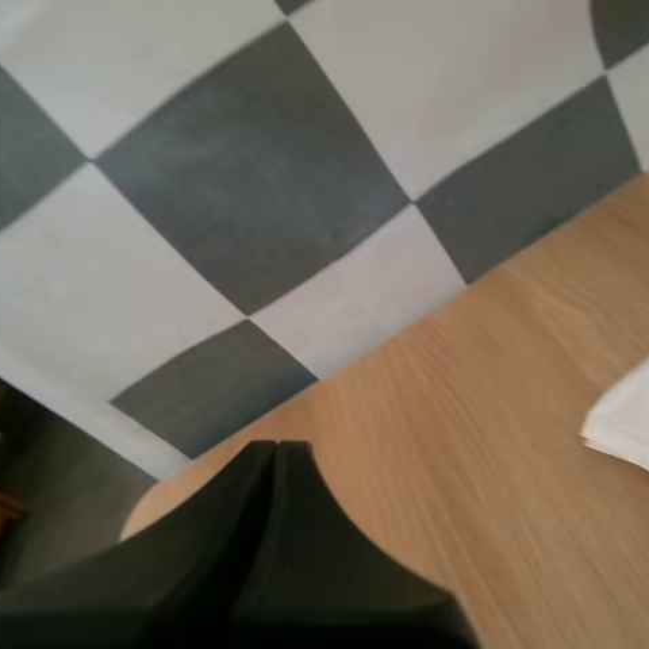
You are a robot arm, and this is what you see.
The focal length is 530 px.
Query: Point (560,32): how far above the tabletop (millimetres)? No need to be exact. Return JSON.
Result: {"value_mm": 157}
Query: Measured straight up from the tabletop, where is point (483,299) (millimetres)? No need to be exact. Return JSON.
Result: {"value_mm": 0}
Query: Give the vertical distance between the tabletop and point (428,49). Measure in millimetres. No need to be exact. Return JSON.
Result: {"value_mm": 212}
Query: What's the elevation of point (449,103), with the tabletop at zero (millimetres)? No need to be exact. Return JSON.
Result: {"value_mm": 169}
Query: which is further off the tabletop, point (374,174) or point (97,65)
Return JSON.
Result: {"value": "point (97,65)"}
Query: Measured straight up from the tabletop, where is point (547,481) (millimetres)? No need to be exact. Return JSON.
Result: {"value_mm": 0}
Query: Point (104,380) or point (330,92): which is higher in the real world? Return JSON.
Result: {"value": "point (330,92)"}
